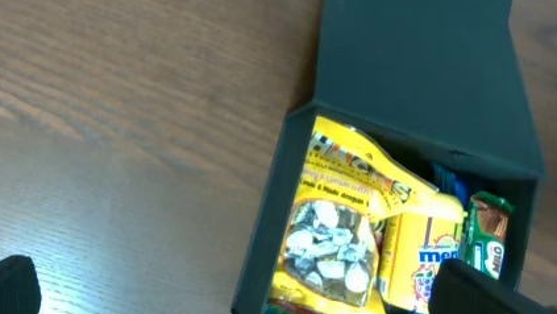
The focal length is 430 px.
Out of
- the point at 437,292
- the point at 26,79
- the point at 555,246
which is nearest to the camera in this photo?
the point at 437,292

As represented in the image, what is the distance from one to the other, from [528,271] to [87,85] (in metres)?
0.458

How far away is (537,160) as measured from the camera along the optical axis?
0.369m

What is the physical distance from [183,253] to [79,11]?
23.5 cm

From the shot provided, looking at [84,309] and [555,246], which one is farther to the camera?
[555,246]

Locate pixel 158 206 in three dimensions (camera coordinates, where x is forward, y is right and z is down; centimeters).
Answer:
(37.0, -10.6, 4.3)

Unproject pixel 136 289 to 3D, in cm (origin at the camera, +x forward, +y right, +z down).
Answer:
(36.4, -12.3, 11.4)

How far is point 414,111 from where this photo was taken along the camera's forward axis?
1.149 feet

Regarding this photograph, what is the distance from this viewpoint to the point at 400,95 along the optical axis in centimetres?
35.3

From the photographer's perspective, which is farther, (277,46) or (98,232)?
(277,46)

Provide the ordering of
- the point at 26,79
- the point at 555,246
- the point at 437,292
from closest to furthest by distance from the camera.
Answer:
1. the point at 437,292
2. the point at 26,79
3. the point at 555,246

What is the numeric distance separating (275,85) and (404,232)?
0.168 metres

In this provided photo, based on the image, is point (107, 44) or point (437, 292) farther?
point (107, 44)

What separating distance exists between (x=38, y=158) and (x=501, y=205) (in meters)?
0.389

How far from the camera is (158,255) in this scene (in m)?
0.369

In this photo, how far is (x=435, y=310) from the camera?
3.94 inches

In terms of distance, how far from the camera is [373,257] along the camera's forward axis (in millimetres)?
341

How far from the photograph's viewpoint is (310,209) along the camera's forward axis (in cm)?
34.5

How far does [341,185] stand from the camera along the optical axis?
334 millimetres

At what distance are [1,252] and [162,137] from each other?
0.538 ft

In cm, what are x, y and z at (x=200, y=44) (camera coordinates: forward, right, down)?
(38.3, -7.2, -10.4)

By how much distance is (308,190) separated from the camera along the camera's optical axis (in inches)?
13.48

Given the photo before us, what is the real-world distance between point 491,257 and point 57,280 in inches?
13.97
